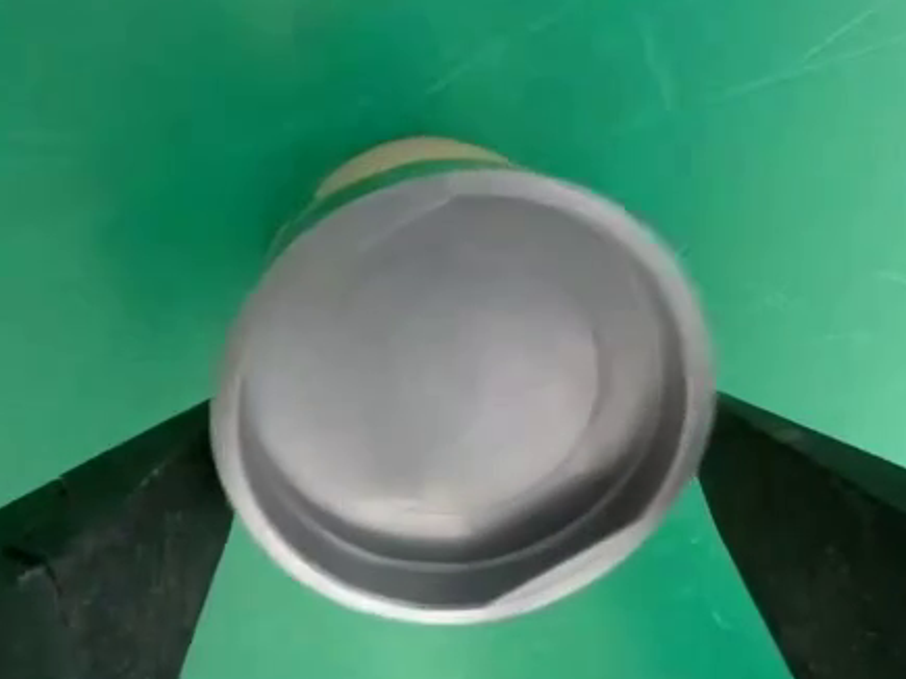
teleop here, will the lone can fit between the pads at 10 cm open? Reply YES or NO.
YES.
